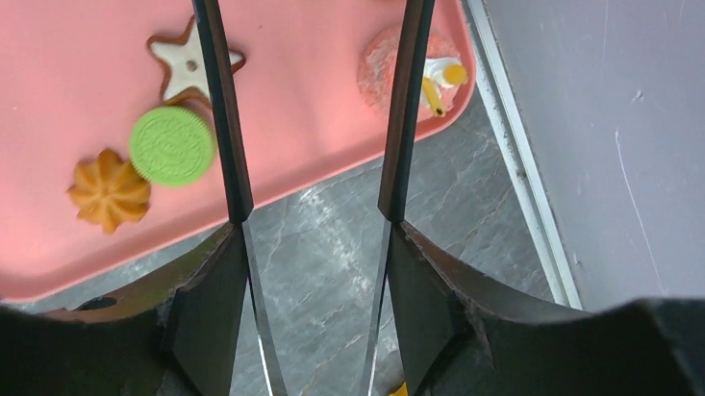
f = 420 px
Would turning the camera to the right make the orange flower-shaped pastry at pixel x=110, y=191 drift toward the edge of the frame?
A. no
B. yes
B
With x growing to the right, is centre_x minus the orange flower-shaped pastry at pixel x=110, y=191's x greater than zero?
A. yes
B. no
A
